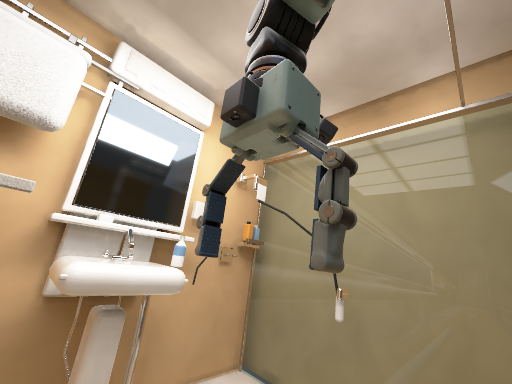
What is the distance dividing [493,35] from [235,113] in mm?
2207

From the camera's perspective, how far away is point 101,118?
1.594m

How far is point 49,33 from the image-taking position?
1338mm

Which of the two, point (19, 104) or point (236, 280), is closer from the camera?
point (19, 104)

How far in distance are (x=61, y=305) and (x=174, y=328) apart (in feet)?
2.730

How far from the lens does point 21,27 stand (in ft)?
3.989

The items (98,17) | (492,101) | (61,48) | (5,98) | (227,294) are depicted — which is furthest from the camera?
(227,294)

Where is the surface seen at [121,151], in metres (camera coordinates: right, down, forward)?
(-0.968, -0.292, 1.653)

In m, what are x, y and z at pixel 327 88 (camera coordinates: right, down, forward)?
(0.649, -0.940, 2.085)

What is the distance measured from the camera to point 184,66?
204.8 cm

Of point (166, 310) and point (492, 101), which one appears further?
point (166, 310)

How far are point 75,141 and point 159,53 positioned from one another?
100.2 centimetres

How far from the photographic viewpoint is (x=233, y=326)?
232.6cm

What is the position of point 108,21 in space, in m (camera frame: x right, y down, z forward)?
(-1.106, -1.278, 1.722)

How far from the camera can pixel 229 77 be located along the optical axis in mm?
2106

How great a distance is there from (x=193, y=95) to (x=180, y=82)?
14.5cm

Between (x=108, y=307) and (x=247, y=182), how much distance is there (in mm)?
1761

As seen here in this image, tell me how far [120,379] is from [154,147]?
1678 mm

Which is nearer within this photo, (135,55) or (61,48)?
(61,48)

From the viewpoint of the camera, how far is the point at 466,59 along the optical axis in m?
1.655

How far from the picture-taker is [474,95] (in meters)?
1.685

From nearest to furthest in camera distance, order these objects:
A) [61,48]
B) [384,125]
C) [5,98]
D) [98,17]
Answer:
[5,98] → [61,48] → [98,17] → [384,125]

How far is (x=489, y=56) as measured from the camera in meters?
1.613
